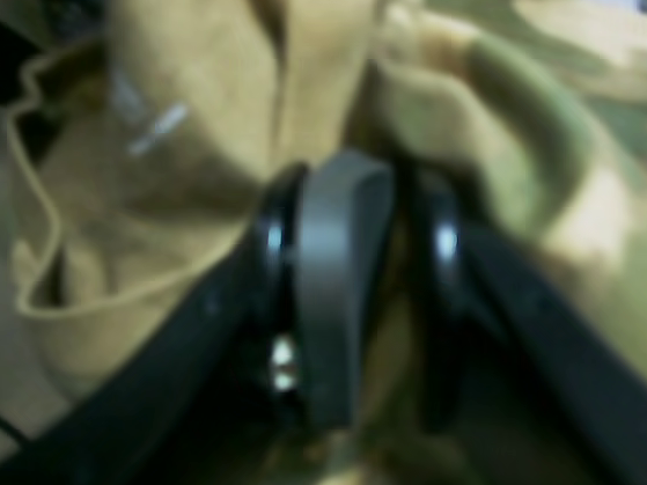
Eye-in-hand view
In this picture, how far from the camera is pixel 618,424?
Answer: 60mm
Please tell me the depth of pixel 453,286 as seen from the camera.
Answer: 88mm
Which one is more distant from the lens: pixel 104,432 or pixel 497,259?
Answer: pixel 497,259
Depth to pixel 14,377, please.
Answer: 1169mm
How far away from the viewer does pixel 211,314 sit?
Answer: 82mm
